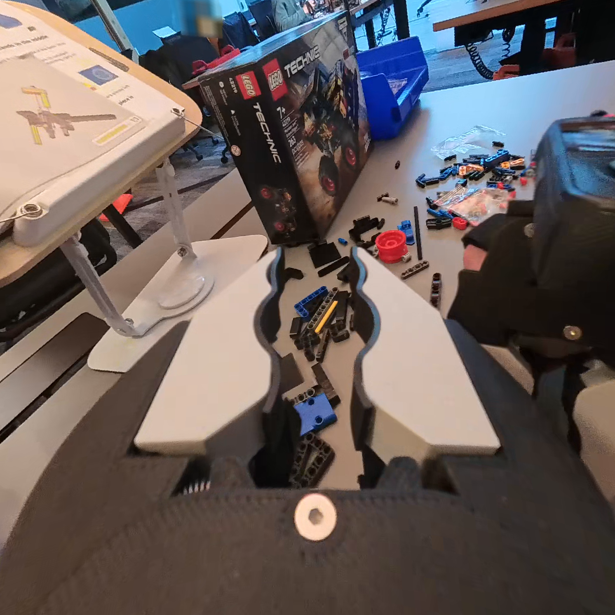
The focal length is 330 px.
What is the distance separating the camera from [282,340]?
31.9 cm

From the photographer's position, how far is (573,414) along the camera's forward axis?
0.135m

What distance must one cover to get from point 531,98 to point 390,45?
286mm

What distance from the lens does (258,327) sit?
0.304 feet

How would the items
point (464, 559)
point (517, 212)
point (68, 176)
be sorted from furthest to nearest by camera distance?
point (68, 176), point (517, 212), point (464, 559)

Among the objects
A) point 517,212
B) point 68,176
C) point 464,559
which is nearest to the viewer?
point 464,559

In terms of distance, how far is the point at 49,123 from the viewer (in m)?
0.281

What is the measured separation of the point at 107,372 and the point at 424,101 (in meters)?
0.697

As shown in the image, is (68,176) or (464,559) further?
(68,176)

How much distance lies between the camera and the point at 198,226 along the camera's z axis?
1.840ft

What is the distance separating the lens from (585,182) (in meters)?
0.068

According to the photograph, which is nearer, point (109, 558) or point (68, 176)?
point (109, 558)

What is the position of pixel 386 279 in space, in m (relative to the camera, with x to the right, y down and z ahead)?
(0.027, -0.010, 0.110)

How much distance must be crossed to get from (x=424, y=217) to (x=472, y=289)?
0.256m

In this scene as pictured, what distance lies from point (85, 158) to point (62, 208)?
0.201 feet

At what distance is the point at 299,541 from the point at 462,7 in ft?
6.677

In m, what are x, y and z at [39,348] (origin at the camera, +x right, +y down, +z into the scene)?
(-0.354, 0.051, 0.459)

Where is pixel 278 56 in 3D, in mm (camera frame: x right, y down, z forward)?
(-27, -241, 301)

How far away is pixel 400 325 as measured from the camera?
0.300 ft

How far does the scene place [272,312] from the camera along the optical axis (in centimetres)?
10.6

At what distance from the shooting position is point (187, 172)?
329.4cm

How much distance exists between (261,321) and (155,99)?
38.6 centimetres
